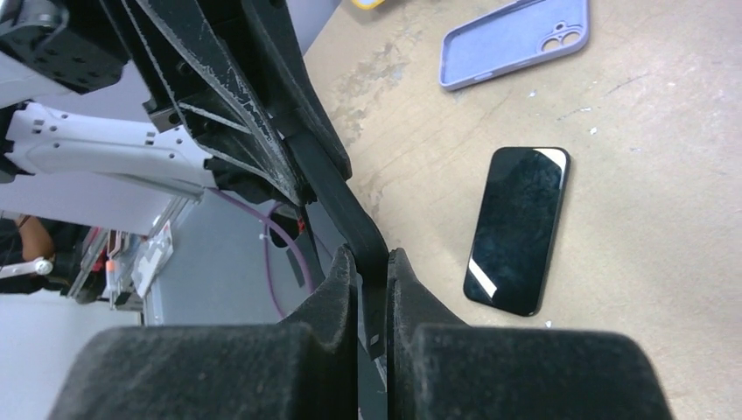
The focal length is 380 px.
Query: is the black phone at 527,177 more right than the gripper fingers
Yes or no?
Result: Yes.
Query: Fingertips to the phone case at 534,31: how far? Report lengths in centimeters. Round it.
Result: Roughly 33 cm.
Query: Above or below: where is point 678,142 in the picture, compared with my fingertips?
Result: Above.
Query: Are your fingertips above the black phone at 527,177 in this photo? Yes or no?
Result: No.
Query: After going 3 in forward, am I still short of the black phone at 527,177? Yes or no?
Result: Yes.
